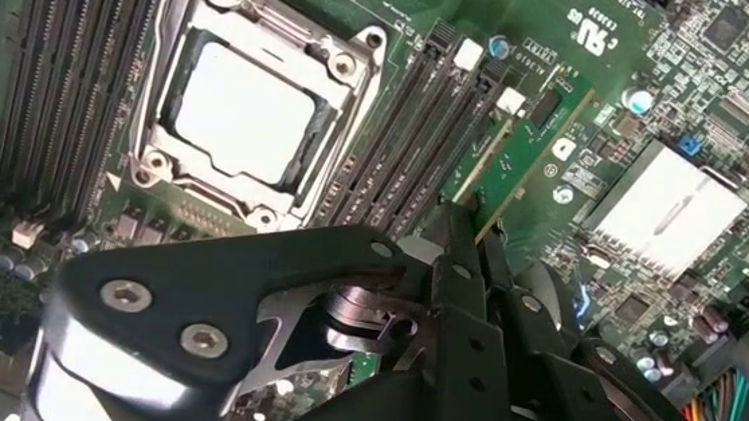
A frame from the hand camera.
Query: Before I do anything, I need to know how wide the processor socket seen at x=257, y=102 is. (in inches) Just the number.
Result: 3.0
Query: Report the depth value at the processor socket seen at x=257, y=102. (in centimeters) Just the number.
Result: 19.2
